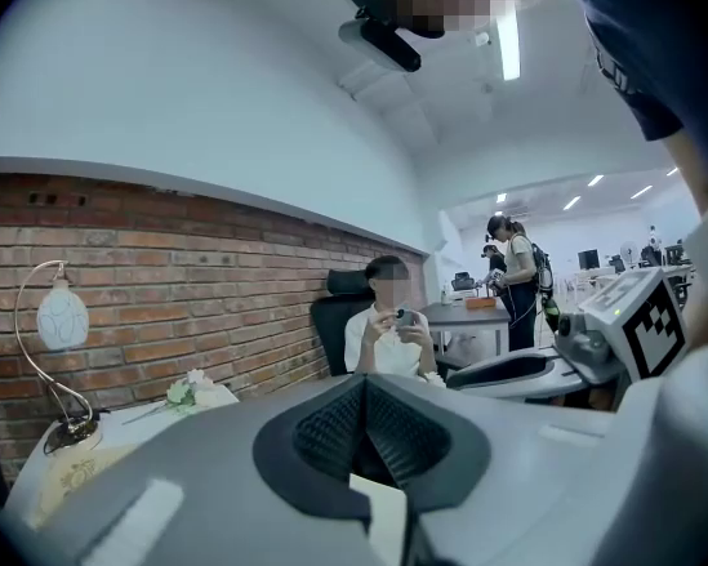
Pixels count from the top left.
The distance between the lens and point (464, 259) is 563 centimeters.
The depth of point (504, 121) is 182 centimeters.
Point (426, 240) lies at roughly 259 centimeters from the camera.
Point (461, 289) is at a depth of 372 centimeters.
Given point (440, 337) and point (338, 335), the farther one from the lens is point (440, 337).
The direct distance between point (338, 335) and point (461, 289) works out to 361 centimeters.
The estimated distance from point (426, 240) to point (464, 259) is 395 centimeters.
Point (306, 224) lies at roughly 104 centimeters from the camera.
